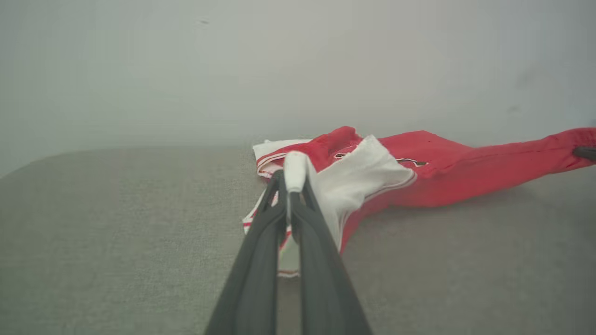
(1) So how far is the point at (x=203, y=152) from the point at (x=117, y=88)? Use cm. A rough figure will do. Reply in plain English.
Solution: My estimate is 29 cm.
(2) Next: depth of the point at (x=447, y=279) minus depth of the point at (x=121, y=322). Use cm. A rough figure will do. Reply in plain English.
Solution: 5 cm more distance.
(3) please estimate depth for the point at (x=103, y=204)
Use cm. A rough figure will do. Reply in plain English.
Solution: Roughly 25 cm.
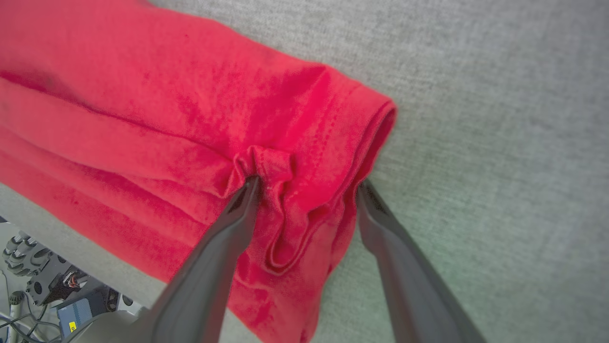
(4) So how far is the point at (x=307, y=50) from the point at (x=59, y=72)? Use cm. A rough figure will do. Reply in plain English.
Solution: My estimate is 14 cm.
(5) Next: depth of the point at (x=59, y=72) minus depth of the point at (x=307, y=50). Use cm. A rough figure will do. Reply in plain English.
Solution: 3 cm more distance.
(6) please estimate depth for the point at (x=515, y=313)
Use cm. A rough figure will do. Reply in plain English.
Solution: Roughly 9 cm.
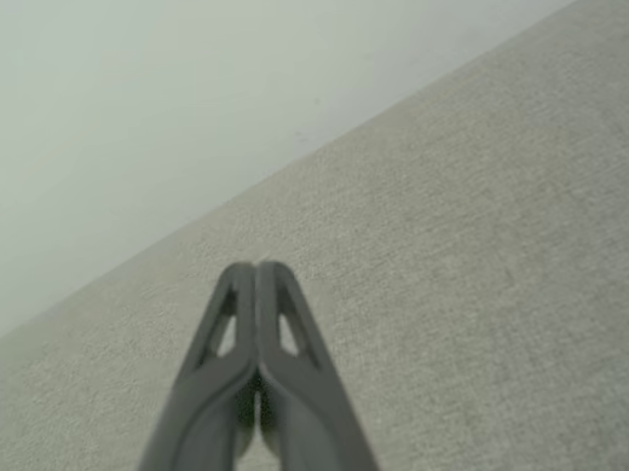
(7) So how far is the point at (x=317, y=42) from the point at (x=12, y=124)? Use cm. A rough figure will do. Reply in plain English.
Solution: My estimate is 37 cm.
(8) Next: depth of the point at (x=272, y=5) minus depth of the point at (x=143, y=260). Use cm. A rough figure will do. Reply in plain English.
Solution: 9 cm more distance.
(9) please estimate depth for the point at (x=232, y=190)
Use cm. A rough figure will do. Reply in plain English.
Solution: Roughly 71 cm.
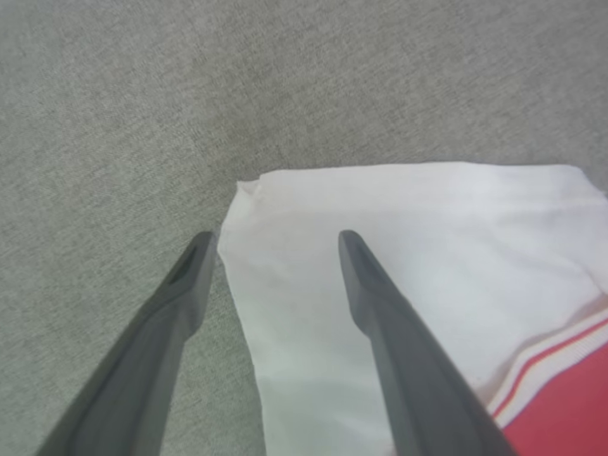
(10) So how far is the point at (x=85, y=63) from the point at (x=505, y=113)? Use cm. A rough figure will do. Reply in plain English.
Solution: My estimate is 16 cm.
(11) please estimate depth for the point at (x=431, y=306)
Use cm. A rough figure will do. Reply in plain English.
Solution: Roughly 12 cm.
